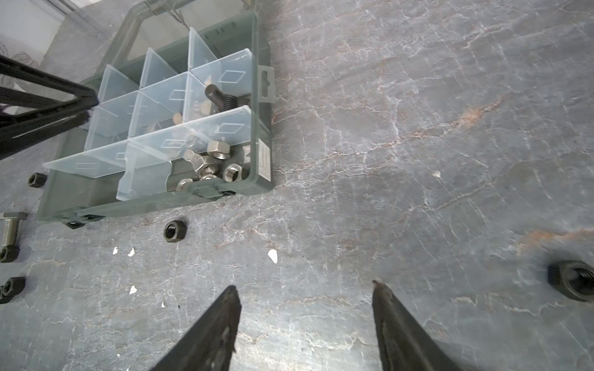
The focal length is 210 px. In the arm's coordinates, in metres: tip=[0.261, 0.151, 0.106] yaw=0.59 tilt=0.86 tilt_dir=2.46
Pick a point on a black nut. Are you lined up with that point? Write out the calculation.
Black nut: at (174, 232)
Going straight down, the gripper lands at: (339, 279)
Error right in the picture ≈ -0.186 m
Error up in the picture ≈ 0.044 m
Picture right, in the arm's axes = (cos(yaw), sin(yaw)) = (cos(0.59), sin(0.59)) = (0.831, 0.556)
Picture up, in the arm's axes = (-sin(yaw), cos(yaw)) = (-0.556, 0.831)
Move = error right × picture right + error up × picture up = -0.186 × (0.831, 0.556) + 0.044 × (-0.556, 0.831) = (-0.179, -0.067) m
New position = tip + move = (0.261, 0.151) + (-0.179, -0.067) = (0.082, 0.084) m
Length of the move = √((-0.179)² + (-0.067)²) = 0.191 m
Lined up (within 0.02 m)? 0.191 ≥ 0.02, so no
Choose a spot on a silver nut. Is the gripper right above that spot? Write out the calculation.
Silver nut: at (219, 150)
Going straight down, the gripper lands at: (339, 279)
Error right in the picture ≈ -0.118 m
Error up in the picture ≈ 0.121 m
Picture right, in the arm's axes = (cos(yaw), sin(yaw)) = (cos(0.59), sin(0.59)) = (0.831, 0.556)
Picture up, in the arm's axes = (-sin(yaw), cos(yaw)) = (-0.556, 0.831)
Move = error right × picture right + error up × picture up = -0.118 × (0.831, 0.556) + 0.121 × (-0.556, 0.831) = (-0.165, 0.035) m
New position = tip + move = (0.261, 0.151) + (-0.165, 0.035) = (0.096, 0.186) m
Length of the move = √((-0.165)² + 0.035²) = 0.169 m
Lined up (within 0.02 m)? 0.169 ≥ 0.02, so no
